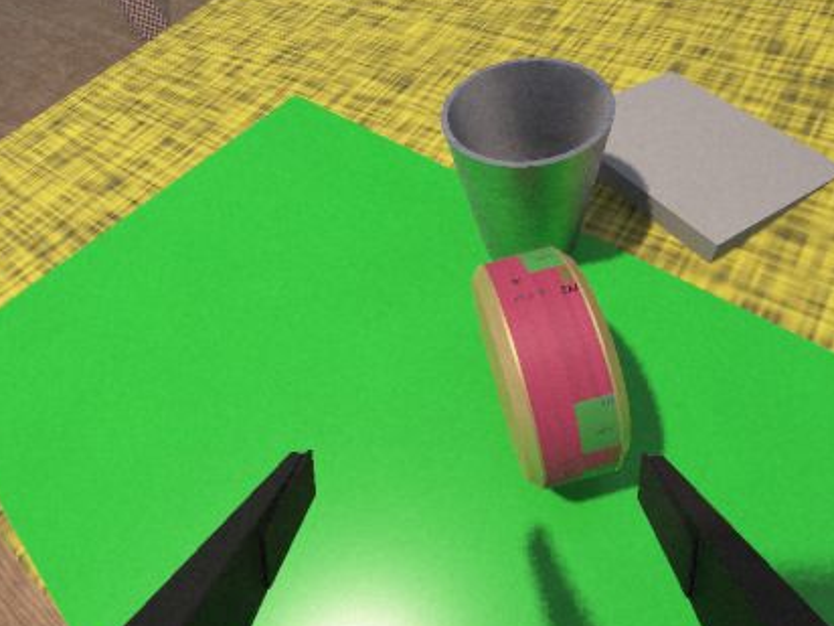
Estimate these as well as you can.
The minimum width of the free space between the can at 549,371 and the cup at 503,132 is 25 mm.
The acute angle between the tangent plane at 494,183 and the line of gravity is 8°.
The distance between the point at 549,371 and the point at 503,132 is 153 mm.
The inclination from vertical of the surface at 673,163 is 82°.
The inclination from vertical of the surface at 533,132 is 8°.
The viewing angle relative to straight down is 35°.
